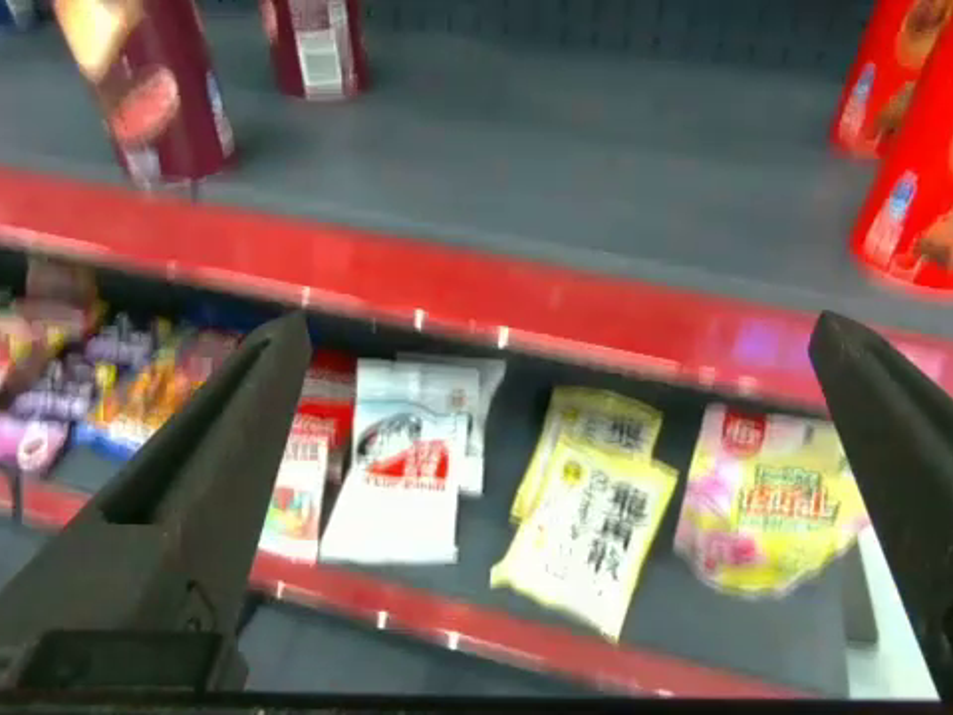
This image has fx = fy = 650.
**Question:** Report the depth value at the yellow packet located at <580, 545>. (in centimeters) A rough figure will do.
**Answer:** approx. 65 centimeters

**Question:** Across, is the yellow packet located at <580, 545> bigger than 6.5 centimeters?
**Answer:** yes

